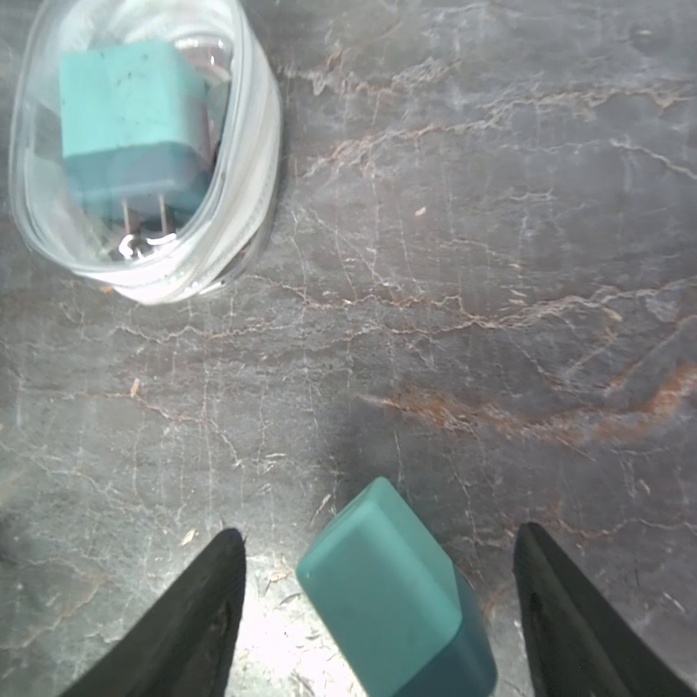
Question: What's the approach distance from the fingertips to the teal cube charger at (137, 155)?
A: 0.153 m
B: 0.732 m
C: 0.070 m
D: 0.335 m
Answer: C: 0.070 m

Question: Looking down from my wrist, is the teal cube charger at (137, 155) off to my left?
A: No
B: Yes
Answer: B: Yes

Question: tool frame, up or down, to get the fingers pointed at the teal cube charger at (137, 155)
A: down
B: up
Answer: B: up

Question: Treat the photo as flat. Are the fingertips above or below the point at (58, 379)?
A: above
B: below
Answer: B: below

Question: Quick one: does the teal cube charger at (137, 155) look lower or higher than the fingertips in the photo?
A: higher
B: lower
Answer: A: higher

